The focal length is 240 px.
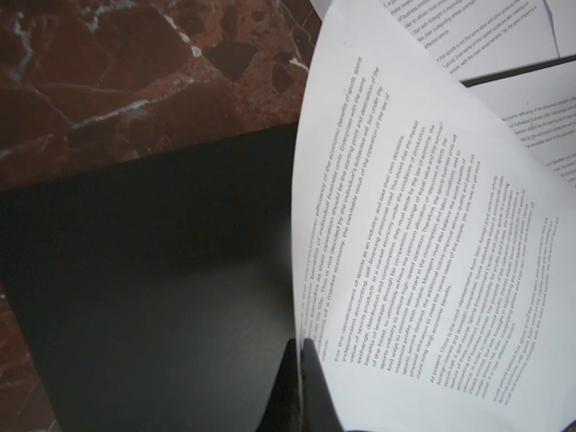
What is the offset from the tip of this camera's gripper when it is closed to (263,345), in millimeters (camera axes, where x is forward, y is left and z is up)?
(67, 20, -29)

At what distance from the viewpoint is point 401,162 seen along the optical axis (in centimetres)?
13.7

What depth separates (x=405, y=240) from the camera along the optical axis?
14.1cm

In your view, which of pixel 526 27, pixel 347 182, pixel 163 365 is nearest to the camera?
pixel 347 182

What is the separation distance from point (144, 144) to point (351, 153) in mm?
121

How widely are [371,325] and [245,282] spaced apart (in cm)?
8.1

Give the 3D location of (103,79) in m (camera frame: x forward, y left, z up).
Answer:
(0.144, 0.104, 0.073)

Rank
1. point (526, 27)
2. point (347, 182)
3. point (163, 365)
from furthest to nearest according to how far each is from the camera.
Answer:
1. point (526, 27)
2. point (163, 365)
3. point (347, 182)

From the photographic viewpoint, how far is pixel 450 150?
0.488ft

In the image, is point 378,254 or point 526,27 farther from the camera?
point 526,27

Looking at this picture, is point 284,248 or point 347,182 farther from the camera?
point 284,248

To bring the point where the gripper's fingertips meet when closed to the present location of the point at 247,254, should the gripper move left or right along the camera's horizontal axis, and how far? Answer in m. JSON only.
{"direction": "left", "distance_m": 0.030}

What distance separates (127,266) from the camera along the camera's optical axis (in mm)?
147

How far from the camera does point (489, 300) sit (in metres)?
0.160

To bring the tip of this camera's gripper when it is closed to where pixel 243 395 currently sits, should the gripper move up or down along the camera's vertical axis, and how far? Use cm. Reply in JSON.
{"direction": "down", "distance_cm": 5.9}

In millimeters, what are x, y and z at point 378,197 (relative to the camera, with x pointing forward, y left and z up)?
(134, -52, 10)

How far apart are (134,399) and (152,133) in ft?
0.487

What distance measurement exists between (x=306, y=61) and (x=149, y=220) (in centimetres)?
13.7

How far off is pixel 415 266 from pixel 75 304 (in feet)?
0.648

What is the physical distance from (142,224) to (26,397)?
0.108 meters

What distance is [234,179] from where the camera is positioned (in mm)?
155

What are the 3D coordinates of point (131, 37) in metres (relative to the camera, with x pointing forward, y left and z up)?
(0.146, 0.090, 0.097)

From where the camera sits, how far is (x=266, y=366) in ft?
0.532

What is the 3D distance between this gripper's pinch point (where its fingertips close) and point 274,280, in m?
0.069

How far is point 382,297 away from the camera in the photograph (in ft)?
0.458

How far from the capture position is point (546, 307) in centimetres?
17.4
